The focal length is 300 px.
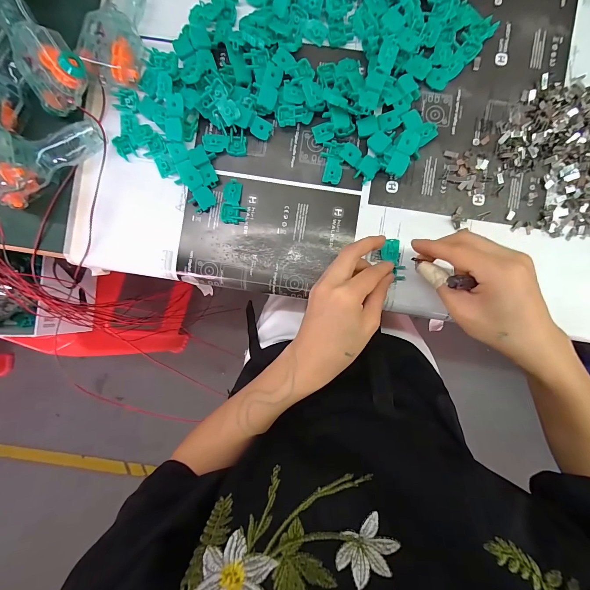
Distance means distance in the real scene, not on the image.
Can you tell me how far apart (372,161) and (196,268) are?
21.3 centimetres

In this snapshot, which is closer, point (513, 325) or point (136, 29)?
point (513, 325)

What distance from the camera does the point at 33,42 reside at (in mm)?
272

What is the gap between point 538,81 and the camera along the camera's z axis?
0.307 m

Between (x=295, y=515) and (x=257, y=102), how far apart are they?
0.357m

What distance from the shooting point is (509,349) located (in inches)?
9.31

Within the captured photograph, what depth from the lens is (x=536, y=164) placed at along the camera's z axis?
1.013 ft

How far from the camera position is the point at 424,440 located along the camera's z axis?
278 mm

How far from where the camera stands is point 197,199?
0.310m

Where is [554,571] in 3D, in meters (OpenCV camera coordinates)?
(0.154, 0.164, 0.178)

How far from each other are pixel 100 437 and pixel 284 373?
1196 mm

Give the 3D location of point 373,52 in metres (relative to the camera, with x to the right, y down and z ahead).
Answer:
(0.079, -0.244, 0.301)

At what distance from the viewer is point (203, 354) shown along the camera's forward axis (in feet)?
3.377

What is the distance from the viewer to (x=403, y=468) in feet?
0.808

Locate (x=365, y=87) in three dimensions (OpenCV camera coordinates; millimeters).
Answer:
(69, -205, 295)

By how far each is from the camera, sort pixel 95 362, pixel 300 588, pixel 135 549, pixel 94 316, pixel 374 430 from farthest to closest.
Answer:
pixel 95 362, pixel 94 316, pixel 374 430, pixel 135 549, pixel 300 588

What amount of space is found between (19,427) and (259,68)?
120.3 cm

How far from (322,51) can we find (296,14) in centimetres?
4.2

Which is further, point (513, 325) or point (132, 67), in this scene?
point (132, 67)

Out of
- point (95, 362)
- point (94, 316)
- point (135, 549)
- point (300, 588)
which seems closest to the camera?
point (300, 588)

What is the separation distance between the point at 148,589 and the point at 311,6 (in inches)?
19.49

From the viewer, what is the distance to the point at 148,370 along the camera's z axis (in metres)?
1.089

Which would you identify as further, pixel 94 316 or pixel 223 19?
pixel 94 316
